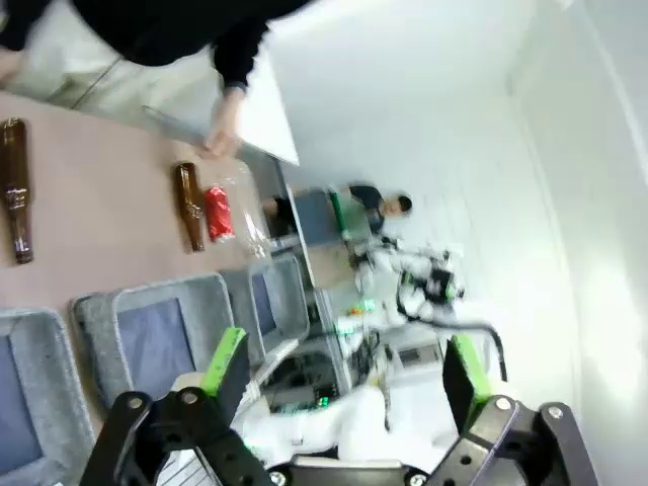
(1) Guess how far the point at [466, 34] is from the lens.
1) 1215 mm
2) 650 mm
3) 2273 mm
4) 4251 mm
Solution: 3) 2273 mm
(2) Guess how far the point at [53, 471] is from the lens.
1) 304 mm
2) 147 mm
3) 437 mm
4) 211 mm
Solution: 1) 304 mm
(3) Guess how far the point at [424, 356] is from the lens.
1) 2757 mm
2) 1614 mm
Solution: 1) 2757 mm
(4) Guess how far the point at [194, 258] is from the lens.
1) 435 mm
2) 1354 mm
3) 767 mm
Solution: 3) 767 mm
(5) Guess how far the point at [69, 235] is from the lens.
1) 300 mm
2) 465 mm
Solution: 2) 465 mm
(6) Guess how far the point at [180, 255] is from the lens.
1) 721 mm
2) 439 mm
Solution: 1) 721 mm
